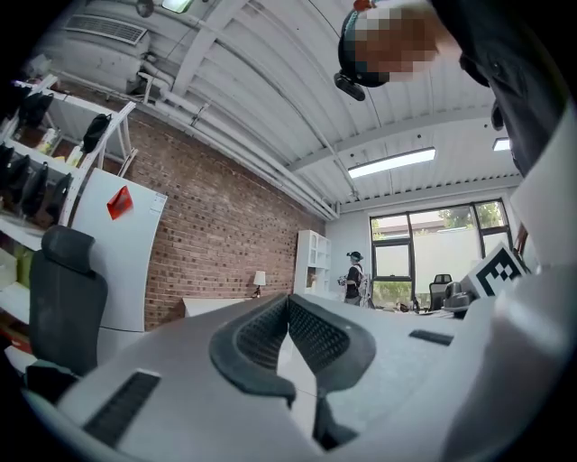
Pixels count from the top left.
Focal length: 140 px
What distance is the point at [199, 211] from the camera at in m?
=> about 1.36 m
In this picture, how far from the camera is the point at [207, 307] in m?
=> about 1.08 m
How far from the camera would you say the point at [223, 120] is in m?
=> about 1.39 m
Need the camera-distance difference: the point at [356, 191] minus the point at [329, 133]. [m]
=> about 0.64 m
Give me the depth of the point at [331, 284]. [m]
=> about 3.29 m
